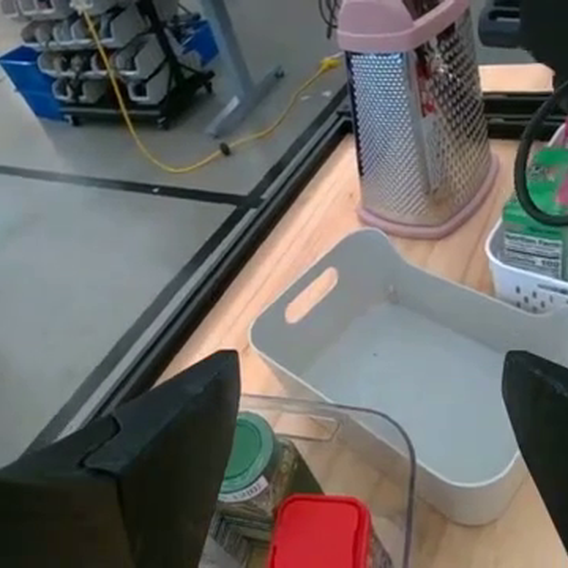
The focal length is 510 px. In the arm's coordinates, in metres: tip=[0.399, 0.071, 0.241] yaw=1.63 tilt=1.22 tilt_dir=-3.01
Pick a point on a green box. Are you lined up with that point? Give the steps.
Green box: at (554, 205)
Going straight down, the gripper lands: below the image
Offset right in the image ≈ 0.109 m
Offset up in the image ≈ 0.199 m
Image right, in the arm's axes = (cos(yaw), sin(yaw)) = (cos(1.63), sin(1.63)) = (-0.059, 0.998)
Image up, in the arm's axes = (-sin(yaw), cos(yaw)) = (-0.998, -0.059)
Move = offset right · image right + offset up · image up = 0.109 · (-0.059, 0.998) + 0.199 · (-0.998, -0.059) = (-0.205, 0.097) m
Target = tip + move = (0.399, 0.071) + (-0.205, 0.097) = (0.194, 0.168) m
Distance to move = √((-0.205)² + 0.097²) = 0.227 m
Lined up (within 0.02 m)? 0.227 ≥ 0.02, so no
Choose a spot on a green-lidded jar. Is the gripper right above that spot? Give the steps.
Green-lidded jar: at (242, 463)
Going straight down, the gripper lands: below the image
Offset right in the image ≈ -0.083 m
Offset up in the image ≈ 0.066 m
Image right, in the arm's axes = (cos(yaw), sin(yaw)) = (cos(1.63), sin(1.63)) = (-0.059, 0.998)
Image up, in the arm's axes = (-sin(yaw), cos(yaw)) = (-0.998, -0.059)
Move = offset right · image right + offset up · image up = -0.083 · (-0.059, 0.998) + 0.066 · (-0.998, -0.059) = (-0.061, -0.087) m
Target = tip + move = (0.399, 0.071) + (-0.061, -0.087) = (0.338, -0.016) m
Distance to move = √((-0.061)² + (-0.087)²) = 0.106 m
Lined up (within 0.02 m)? 0.106 ≥ 0.02, so no
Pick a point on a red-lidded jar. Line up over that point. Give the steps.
Red-lidded jar: at (324, 529)
Going straight down, the gripper lands: below the image
Offset right in the image ≈ -0.047 m
Offset up in the image ≈ 0.042 m
Image right, in the arm's axes = (cos(yaw), sin(yaw)) = (cos(1.63), sin(1.63)) = (-0.059, 0.998)
Image up, in the arm's axes = (-sin(yaw), cos(yaw)) = (-0.998, -0.059)
Move = offset right · image right + offset up · image up = -0.047 · (-0.059, 0.998) + 0.042 · (-0.998, -0.059) = (-0.039, -0.049) m
Target = tip + move = (0.399, 0.071) + (-0.039, -0.049) = (0.360, 0.022) m
Distance to move = √((-0.039)² + (-0.049)²) = 0.063 m
Lined up already (within 0.02 m)? 0.063 ≥ 0.02, so no
